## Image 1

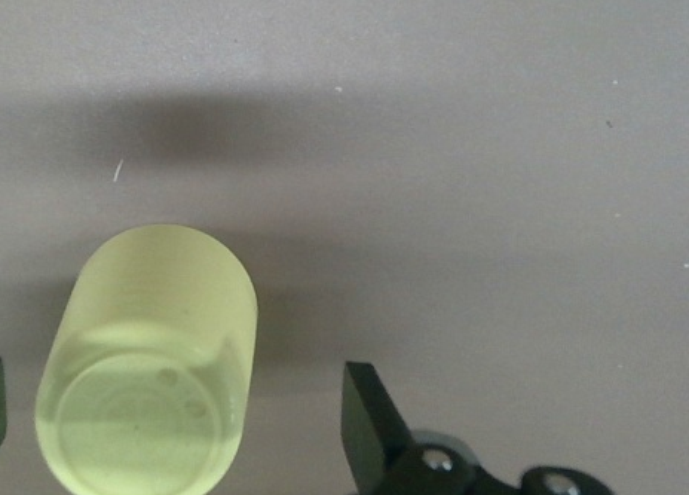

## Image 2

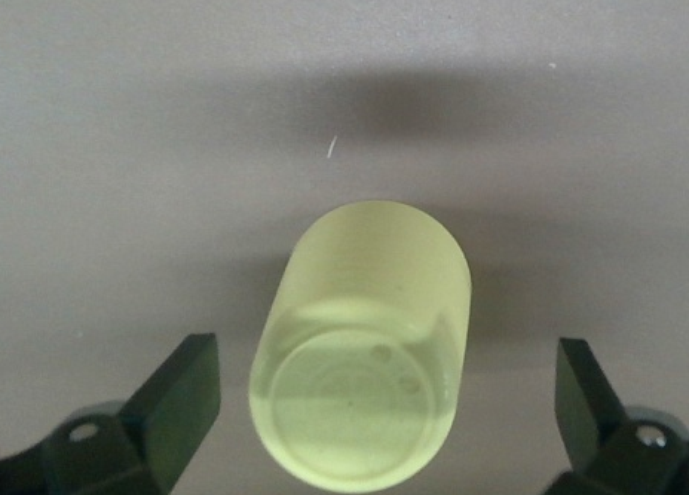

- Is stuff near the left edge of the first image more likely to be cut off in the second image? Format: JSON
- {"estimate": "no"}
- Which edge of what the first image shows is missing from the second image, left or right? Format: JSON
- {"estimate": "right"}
